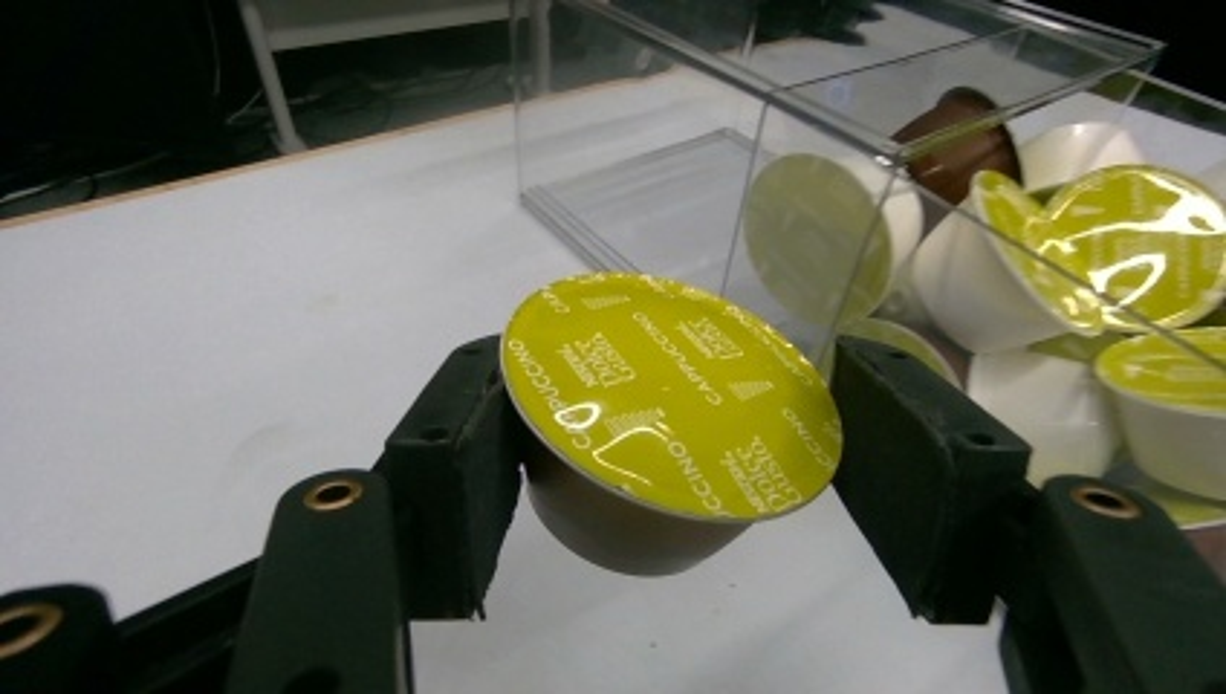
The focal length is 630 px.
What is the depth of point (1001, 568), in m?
0.07
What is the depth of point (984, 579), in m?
0.08
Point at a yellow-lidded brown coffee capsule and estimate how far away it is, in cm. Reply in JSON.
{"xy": [657, 414], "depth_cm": 8.9}
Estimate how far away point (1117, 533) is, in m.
0.06
